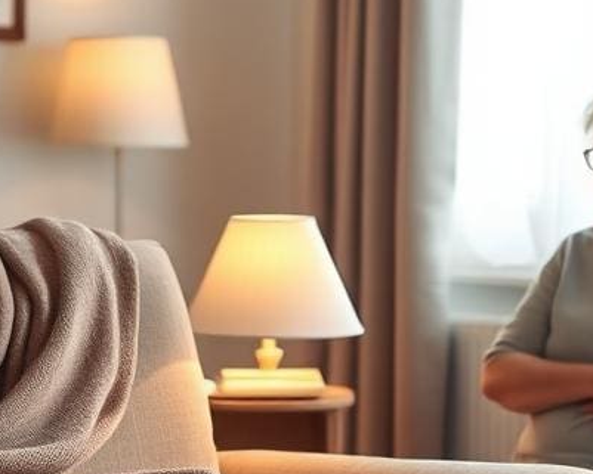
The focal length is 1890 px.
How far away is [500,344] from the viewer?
305 cm

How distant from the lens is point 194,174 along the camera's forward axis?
5.02m

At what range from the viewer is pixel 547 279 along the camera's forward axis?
10.1ft

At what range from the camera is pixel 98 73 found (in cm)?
459

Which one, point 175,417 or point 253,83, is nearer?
point 175,417

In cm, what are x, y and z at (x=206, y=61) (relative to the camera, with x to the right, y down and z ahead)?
(-24, -46, 503)

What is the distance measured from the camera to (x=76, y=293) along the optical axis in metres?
2.54

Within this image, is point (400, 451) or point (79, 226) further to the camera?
point (400, 451)

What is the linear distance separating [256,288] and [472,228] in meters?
1.03

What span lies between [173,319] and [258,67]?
2455 millimetres

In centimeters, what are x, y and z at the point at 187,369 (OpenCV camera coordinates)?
(-15, 19, 270)

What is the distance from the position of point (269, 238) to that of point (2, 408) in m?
1.25

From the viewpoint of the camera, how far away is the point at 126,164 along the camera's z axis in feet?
16.2

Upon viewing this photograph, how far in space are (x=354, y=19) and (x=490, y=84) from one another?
0.36 m

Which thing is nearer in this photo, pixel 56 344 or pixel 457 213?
pixel 56 344

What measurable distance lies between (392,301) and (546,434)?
1.47 m

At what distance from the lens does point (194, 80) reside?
16.4 ft

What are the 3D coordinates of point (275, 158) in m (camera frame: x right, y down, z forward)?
(-0.06, -0.21, 5.13)

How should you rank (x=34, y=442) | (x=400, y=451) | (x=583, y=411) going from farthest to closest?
(x=400, y=451)
(x=583, y=411)
(x=34, y=442)

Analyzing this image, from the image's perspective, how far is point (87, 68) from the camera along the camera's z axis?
4.61 metres

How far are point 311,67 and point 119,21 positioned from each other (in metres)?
0.51

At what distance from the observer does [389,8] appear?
14.6 feet

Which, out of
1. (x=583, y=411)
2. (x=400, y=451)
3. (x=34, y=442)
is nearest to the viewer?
(x=34, y=442)
